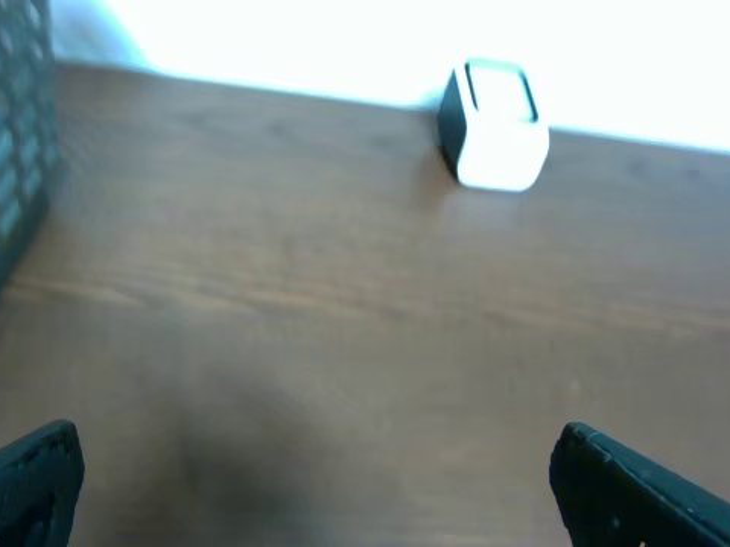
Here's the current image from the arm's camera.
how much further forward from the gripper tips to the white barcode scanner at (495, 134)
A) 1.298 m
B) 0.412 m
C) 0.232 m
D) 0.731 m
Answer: B) 0.412 m
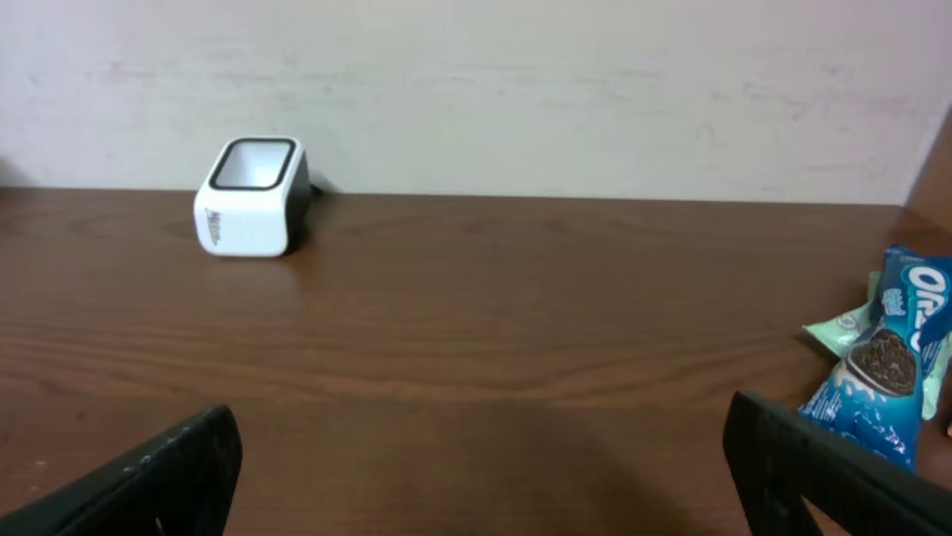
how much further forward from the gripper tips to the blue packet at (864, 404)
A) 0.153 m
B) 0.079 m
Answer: A) 0.153 m
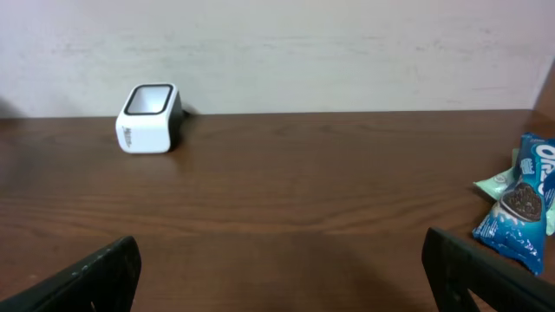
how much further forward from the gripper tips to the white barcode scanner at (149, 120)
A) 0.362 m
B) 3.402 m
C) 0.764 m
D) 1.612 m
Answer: A) 0.362 m
